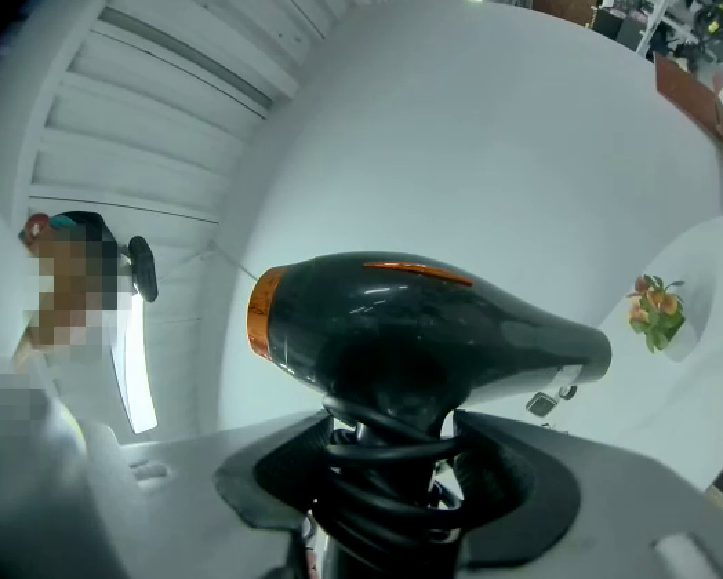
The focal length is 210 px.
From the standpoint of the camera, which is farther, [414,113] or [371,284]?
[414,113]

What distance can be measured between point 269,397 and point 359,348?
115.2cm

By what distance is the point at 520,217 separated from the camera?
0.49m

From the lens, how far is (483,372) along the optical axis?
3.29 inches

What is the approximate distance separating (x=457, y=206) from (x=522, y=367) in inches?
24.53

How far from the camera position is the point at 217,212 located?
1199mm

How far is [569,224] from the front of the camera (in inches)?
16.53

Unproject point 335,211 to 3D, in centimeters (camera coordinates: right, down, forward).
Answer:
(-10.2, -30.1, 79.2)

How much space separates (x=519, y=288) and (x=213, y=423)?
7.294ft

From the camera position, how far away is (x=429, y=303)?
8.7 cm

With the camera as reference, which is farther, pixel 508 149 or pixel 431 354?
pixel 508 149

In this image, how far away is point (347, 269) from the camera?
100 mm

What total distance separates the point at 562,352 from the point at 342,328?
0.375ft

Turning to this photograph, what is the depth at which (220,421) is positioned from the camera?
130.9 cm

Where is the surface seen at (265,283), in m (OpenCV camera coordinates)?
(-0.052, -0.004, 0.111)

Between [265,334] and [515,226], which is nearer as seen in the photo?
[265,334]

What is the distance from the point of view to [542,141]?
0.44 meters

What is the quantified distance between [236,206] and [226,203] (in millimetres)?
140

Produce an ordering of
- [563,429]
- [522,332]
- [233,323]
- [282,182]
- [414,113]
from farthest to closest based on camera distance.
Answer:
[233,323] > [282,182] > [414,113] > [563,429] > [522,332]

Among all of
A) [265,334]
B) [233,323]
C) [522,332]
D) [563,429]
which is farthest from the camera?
[233,323]

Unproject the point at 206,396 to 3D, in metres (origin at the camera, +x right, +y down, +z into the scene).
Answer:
(-1.269, 0.819, 1.380)

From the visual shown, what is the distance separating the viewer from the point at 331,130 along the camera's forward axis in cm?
82.2

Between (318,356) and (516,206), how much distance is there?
681mm
